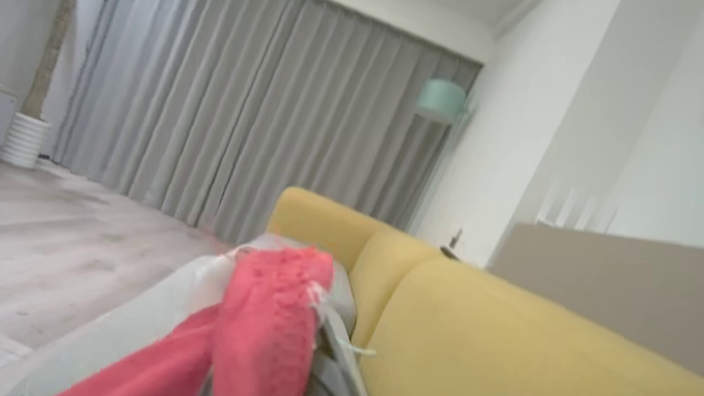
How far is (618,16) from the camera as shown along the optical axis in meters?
1.781

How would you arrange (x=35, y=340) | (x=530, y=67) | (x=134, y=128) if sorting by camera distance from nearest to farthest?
(x=35, y=340) → (x=530, y=67) → (x=134, y=128)

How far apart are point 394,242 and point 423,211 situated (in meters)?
1.377

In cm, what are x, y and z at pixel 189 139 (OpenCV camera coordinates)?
(-130.0, -47.7, 352.9)

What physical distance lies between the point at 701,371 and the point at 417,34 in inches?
124.46

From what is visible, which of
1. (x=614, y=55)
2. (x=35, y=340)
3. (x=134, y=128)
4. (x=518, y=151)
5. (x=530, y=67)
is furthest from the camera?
(x=134, y=128)

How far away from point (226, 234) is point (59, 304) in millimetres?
2227

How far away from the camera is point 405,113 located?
3.642 meters

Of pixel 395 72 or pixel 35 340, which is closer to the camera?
pixel 35 340

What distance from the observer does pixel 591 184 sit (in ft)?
5.776

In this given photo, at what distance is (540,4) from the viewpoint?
9.569 feet

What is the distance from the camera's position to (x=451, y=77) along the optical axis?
3.663m

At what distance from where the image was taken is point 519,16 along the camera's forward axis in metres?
3.206

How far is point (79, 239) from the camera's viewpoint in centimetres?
198.8

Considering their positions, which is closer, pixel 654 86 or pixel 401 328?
pixel 401 328

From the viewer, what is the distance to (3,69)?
268.8 cm

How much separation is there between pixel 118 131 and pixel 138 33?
784mm

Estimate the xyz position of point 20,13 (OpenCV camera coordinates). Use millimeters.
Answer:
(-2112, -1207, 2697)

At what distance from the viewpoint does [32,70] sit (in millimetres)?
2937

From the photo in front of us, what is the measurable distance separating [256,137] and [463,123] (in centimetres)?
151.9

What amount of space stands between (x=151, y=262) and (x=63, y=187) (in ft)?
3.852

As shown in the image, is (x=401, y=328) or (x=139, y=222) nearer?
(x=401, y=328)

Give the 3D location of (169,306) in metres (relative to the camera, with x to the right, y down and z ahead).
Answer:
(-0.361, 0.214, 0.833)
